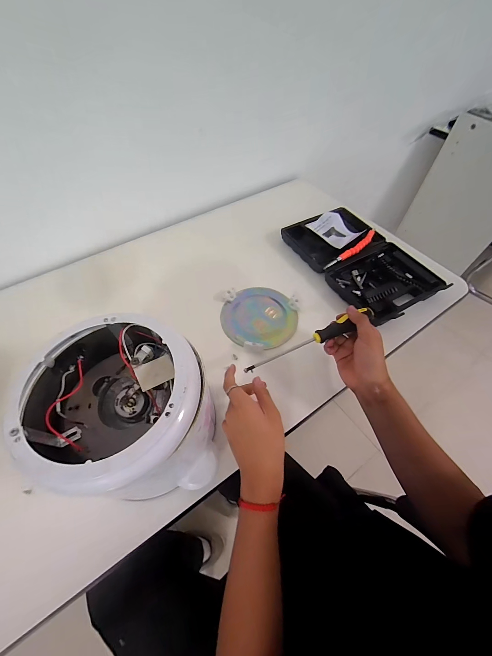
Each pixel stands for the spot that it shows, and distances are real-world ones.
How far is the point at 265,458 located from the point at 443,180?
1.394 metres

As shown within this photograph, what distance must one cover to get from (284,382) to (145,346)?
24.7cm

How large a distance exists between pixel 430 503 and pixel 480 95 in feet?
4.297

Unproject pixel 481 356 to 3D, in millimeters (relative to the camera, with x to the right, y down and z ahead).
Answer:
(1221, 149, 1399)

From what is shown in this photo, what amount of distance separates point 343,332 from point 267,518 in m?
0.306

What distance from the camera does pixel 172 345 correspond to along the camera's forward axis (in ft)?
1.067

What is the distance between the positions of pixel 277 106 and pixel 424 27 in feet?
1.854

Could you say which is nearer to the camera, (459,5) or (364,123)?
(459,5)

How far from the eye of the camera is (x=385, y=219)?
4.651 feet

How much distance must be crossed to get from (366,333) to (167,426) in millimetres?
308

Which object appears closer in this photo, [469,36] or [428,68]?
[469,36]

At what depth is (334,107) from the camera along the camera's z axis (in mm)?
1177

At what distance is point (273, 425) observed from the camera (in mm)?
369

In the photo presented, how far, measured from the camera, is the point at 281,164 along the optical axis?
1427 millimetres

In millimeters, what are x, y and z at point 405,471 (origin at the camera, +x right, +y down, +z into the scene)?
(237, 212, 400)

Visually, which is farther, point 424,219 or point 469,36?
point 424,219

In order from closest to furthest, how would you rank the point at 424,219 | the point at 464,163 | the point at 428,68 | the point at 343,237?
1. the point at 343,237
2. the point at 428,68
3. the point at 464,163
4. the point at 424,219

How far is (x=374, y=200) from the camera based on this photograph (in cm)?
136.0

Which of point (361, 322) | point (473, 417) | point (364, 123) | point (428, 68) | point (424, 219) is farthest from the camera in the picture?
point (473, 417)

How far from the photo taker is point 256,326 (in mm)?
540

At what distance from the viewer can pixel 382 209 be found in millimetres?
1392

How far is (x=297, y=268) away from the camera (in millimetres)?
666

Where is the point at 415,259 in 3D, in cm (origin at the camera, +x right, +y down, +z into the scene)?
(38.5, -15.7, 61.4)
